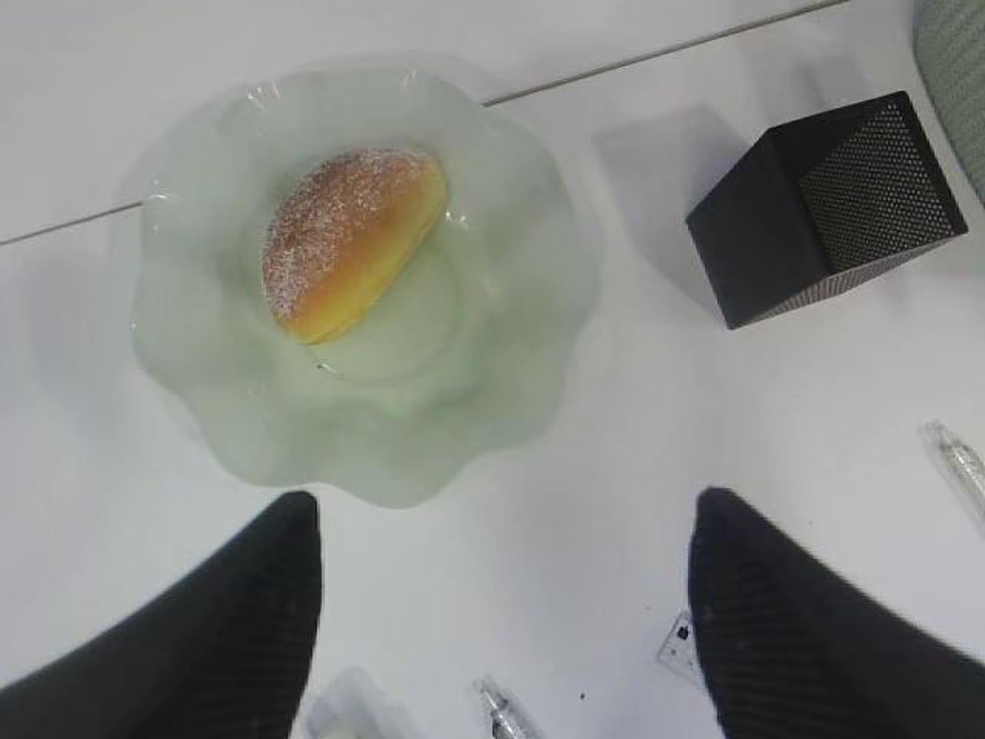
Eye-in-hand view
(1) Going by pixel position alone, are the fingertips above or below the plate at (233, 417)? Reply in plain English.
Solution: In the shot, the fingertips are below the plate at (233, 417).
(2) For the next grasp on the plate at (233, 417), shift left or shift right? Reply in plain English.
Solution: My answer: left.
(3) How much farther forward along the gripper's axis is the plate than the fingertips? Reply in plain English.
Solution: 8.5 inches or so.
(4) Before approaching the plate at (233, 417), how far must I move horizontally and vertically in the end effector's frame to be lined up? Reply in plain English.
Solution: You'd move 4.9 inches to the left and 3.4 inches down.
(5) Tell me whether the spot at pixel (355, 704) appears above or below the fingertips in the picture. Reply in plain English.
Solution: The spot at pixel (355, 704) appears below the fingertips in the picture.
